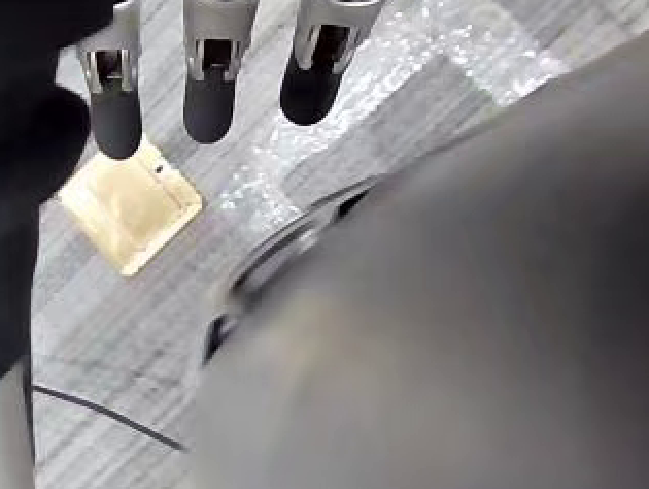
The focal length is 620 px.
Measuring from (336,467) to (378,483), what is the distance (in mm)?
10

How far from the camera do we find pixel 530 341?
0.092 m

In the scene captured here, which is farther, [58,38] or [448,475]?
[448,475]

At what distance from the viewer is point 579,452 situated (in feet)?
0.251

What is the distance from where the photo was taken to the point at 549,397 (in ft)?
0.283

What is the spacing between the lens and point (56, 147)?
57 millimetres

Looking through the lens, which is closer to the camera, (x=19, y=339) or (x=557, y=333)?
(x=19, y=339)

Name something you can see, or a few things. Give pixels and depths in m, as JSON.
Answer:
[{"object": "brass floor plate", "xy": [130, 213], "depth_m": 0.593}]

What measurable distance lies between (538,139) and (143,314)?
0.538m

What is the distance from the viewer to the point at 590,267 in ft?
0.304

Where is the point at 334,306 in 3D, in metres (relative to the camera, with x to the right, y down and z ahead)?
(0.001, 0.012, 0.129)

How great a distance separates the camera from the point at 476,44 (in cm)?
60.6

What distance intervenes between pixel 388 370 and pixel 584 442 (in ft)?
0.115

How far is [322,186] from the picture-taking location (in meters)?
0.613

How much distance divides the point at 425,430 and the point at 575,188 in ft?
0.139

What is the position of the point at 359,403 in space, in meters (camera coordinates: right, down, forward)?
(0.005, 0.027, 0.111)

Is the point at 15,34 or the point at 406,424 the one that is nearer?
the point at 15,34

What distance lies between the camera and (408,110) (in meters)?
0.610
